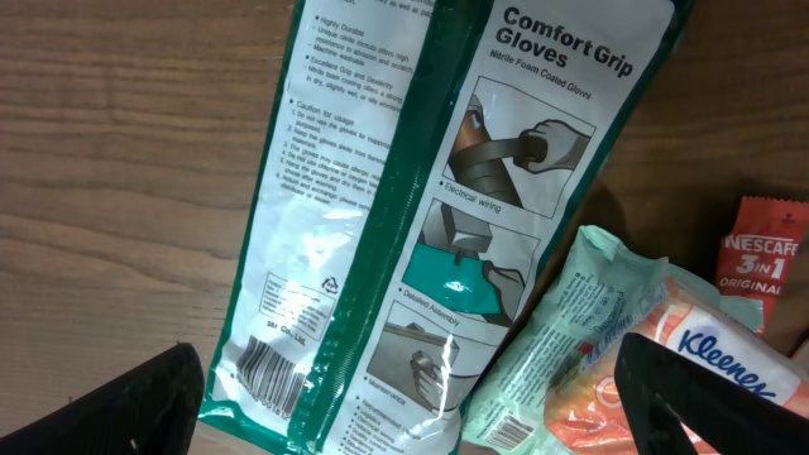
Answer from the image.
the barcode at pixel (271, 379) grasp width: 3.6cm
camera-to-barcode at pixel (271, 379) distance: 20.2cm
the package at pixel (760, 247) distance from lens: 16.3cm
